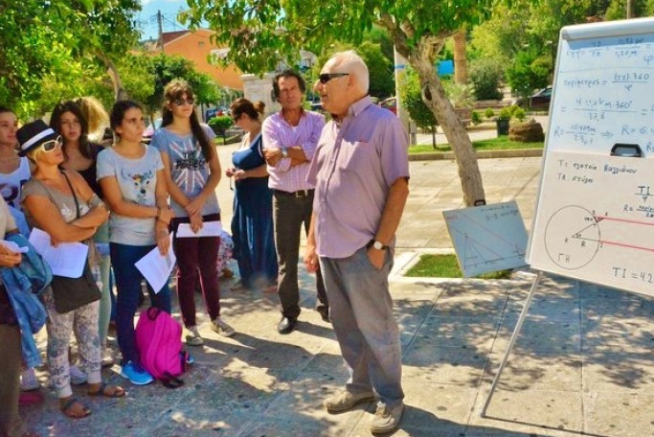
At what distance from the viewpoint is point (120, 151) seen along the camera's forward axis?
4507 millimetres

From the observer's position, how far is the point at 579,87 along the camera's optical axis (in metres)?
3.41

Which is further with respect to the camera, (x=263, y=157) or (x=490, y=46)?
(x=490, y=46)

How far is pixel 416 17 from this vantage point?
5328 mm

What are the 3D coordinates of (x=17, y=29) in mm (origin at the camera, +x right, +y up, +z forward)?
(-2003, 1226, 4514)

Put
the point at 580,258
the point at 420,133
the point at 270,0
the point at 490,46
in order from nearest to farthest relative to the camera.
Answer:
the point at 580,258 < the point at 270,0 < the point at 420,133 < the point at 490,46

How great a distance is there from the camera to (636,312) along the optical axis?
5128 mm

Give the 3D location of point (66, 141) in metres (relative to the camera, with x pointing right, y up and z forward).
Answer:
(-1.78, 0.53, 4.74)

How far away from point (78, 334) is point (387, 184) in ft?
7.15

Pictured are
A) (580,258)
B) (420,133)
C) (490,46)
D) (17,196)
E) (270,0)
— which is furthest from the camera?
(490,46)

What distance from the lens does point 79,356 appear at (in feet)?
14.8

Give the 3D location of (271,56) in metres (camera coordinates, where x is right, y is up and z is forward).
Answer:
(-0.49, 1.45, 6.16)

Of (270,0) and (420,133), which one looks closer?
(270,0)

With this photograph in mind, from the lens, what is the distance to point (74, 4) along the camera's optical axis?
6526 mm

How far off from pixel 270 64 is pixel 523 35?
45137 mm

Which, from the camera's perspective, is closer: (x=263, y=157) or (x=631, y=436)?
(x=631, y=436)

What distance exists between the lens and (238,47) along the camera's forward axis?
20.0ft

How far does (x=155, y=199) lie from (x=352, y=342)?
1.66 m

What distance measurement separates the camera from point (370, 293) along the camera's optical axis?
11.9ft

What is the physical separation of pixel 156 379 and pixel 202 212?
4.12ft

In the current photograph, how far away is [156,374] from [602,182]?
3021mm

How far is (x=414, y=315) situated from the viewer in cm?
546

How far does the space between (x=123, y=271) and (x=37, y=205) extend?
79 cm
